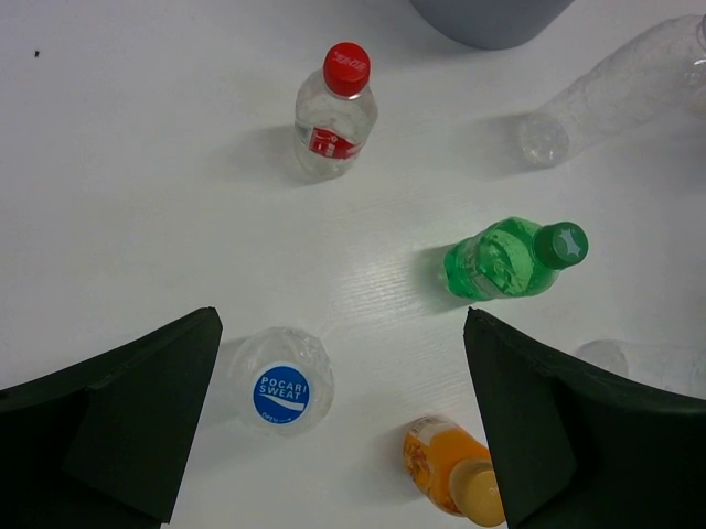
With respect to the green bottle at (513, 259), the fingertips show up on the left side of the frame.
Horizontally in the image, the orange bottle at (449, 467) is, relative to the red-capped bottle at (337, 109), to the right.
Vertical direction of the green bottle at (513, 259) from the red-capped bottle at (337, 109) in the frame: down
